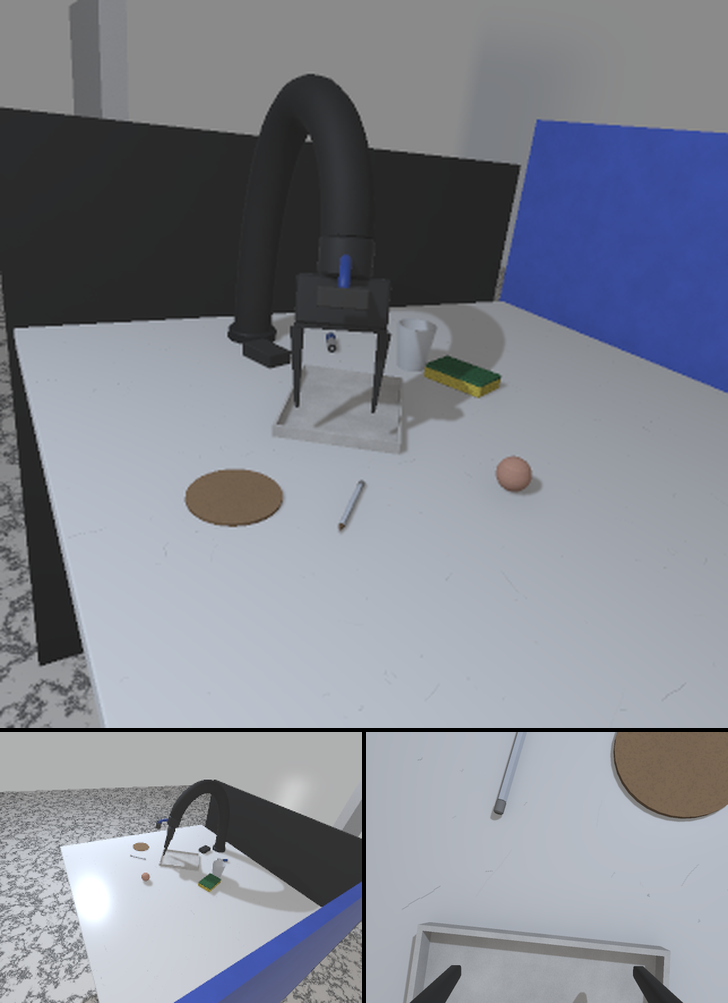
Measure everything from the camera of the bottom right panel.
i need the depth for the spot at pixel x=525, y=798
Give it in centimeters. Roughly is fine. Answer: 20
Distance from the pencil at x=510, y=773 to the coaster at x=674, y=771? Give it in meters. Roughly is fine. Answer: 0.12
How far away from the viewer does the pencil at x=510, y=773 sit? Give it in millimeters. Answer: 197
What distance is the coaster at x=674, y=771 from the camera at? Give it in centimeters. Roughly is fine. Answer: 20
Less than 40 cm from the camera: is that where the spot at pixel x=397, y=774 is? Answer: Yep.
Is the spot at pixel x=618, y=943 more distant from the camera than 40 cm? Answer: Nope.
